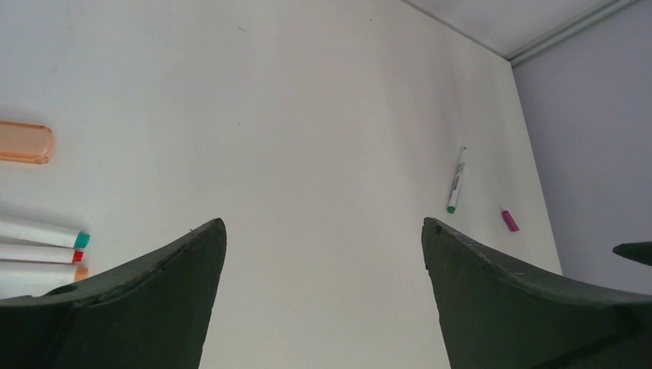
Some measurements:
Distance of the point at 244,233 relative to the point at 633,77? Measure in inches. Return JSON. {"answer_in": 30.3}
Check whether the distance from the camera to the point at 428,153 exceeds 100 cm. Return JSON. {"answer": false}
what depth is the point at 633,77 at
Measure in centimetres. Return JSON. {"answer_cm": 62.1}
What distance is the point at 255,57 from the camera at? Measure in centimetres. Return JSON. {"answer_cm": 36.2}
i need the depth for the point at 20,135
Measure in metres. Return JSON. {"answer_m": 0.223}
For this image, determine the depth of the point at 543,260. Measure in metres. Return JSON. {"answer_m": 0.613}
